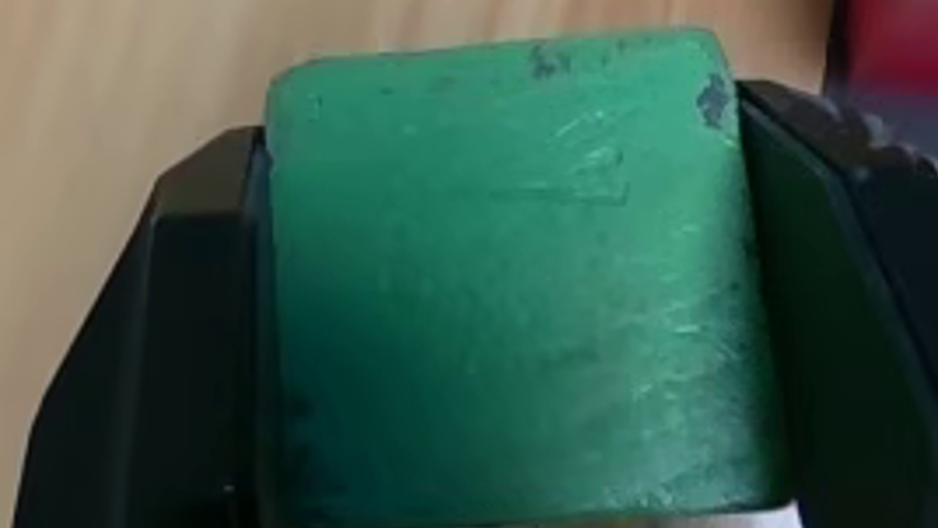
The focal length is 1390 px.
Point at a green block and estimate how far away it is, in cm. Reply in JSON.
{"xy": [519, 312], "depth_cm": 11.3}
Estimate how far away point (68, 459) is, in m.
0.088
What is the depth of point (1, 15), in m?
0.210
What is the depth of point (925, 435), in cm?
8.2
